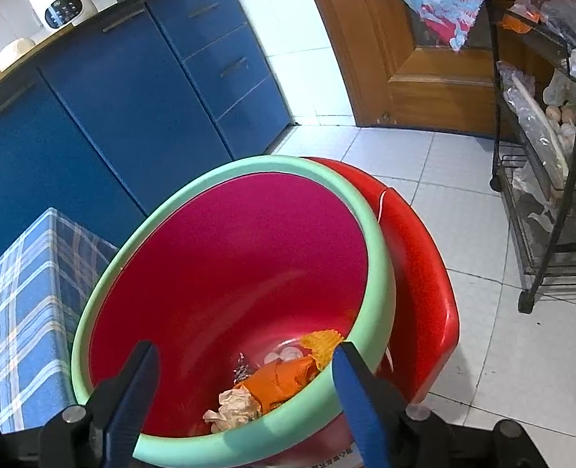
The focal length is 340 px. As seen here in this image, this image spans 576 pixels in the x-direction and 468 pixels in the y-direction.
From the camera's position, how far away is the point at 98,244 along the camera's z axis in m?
0.469

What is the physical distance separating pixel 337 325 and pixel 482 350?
0.420 metres

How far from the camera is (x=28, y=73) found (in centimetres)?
54.1

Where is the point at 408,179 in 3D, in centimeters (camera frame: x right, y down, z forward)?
(37.9, -17.4, 100.0)

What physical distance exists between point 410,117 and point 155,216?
107.4 cm

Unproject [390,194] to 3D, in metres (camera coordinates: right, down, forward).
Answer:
(0.089, -0.035, 0.280)

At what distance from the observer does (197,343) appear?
0.366 metres

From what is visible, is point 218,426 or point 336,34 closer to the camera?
point 218,426

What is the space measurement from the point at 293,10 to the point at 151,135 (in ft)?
2.205

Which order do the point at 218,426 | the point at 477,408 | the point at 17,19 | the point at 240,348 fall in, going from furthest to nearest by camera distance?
1. the point at 17,19
2. the point at 477,408
3. the point at 240,348
4. the point at 218,426

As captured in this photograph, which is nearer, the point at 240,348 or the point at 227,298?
the point at 227,298

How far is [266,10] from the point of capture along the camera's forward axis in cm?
103.9

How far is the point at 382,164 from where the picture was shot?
42.71 inches

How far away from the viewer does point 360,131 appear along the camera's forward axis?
1.255 meters

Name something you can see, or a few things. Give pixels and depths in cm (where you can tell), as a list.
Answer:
- red stool (420, 271): 23.8 cm
- crumpled paper (235, 407): 31.3 cm
- wire rack (568, 172)
- orange wrapper (284, 377): 31.7 cm

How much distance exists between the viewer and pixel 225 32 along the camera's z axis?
3.332 ft

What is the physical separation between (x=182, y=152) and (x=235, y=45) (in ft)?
1.506

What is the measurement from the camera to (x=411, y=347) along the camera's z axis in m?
0.246
